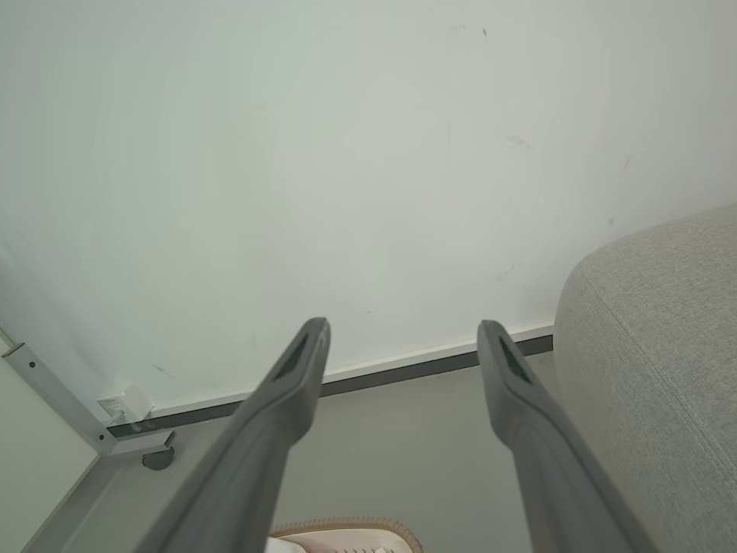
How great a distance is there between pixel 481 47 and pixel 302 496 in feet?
2.615

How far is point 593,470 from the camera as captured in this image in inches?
2.23

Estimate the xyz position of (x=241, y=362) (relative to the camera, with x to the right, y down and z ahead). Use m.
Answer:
(-0.296, 0.201, 0.889)

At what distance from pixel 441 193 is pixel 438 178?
26mm

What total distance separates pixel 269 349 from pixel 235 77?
529 mm

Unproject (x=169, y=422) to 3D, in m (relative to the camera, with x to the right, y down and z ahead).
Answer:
(-0.521, 0.380, 0.992)

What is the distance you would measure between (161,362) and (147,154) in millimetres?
489

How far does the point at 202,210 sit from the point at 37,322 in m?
0.565

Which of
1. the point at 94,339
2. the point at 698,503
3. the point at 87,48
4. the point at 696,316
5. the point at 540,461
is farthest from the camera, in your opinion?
the point at 94,339

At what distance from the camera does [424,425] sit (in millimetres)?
710

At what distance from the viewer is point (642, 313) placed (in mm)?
298

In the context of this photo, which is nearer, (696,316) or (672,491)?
(672,491)

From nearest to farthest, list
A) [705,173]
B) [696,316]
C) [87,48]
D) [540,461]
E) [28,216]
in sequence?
[540,461]
[696,316]
[705,173]
[87,48]
[28,216]

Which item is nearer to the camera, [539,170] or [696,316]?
[696,316]

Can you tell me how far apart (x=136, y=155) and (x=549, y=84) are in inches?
27.32

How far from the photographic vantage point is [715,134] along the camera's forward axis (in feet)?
1.739

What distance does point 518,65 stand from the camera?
0.544m

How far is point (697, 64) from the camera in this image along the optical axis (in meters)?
0.497

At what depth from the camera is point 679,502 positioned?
0.653 feet

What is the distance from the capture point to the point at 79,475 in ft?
2.709

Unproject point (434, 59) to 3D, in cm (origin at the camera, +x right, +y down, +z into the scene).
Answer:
(9.5, -31.8, 56.0)

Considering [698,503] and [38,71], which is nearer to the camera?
[698,503]

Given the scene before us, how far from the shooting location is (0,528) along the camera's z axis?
666 mm
